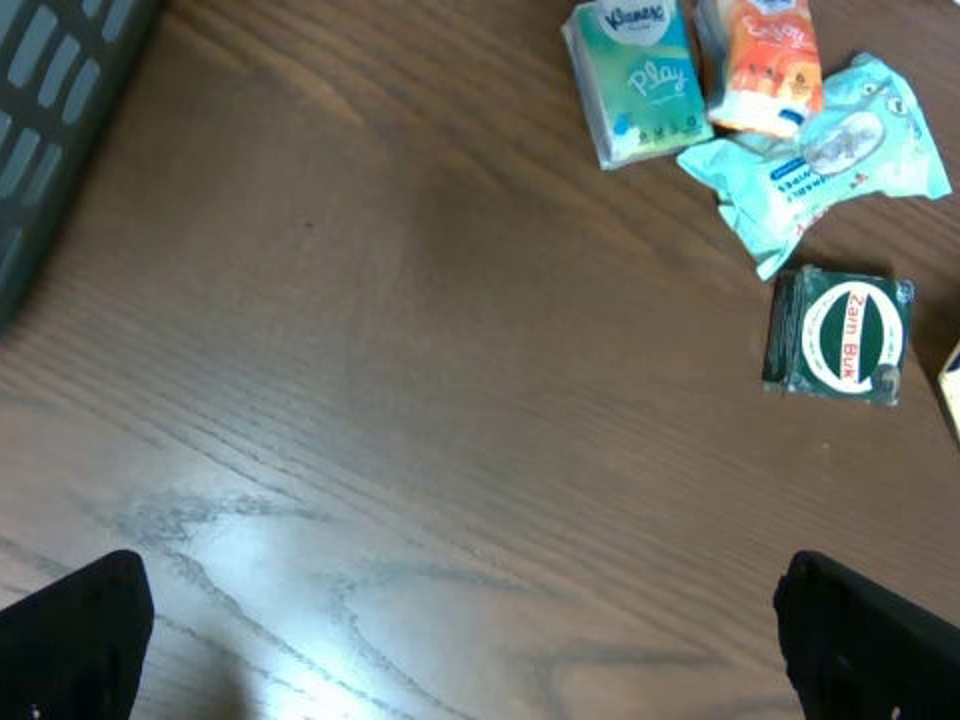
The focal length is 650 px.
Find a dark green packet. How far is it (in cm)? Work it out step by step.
Pixel: (843, 311)
Opposite edges: (771, 325), (904, 344)
Size in the image = sqrt((904 - 771)^2 + (344 - 325)^2) = 134 px
Real size: about 6.5 cm
Depth = focal length * real size / size in the image = 650 * 6.5 / 134 = 31.5 cm
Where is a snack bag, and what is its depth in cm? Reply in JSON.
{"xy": [865, 151], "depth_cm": 30.6}
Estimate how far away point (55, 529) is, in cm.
30.3
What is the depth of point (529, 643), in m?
0.332
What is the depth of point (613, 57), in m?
0.297
